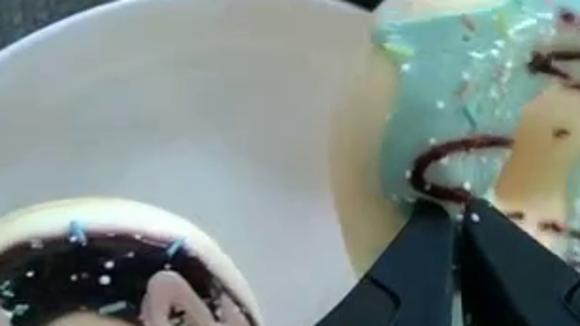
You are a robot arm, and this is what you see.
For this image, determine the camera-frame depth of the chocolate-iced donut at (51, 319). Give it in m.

0.125 metres

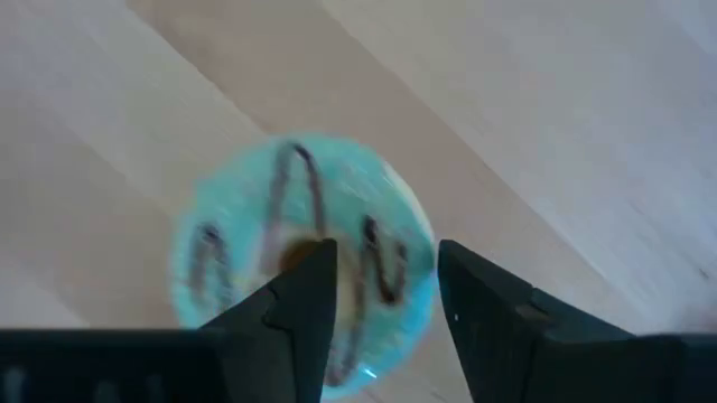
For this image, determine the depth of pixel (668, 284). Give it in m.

0.145 metres

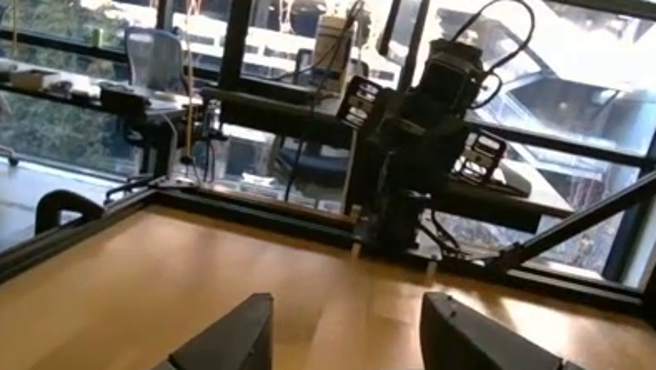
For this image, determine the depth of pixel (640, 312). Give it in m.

0.745 metres

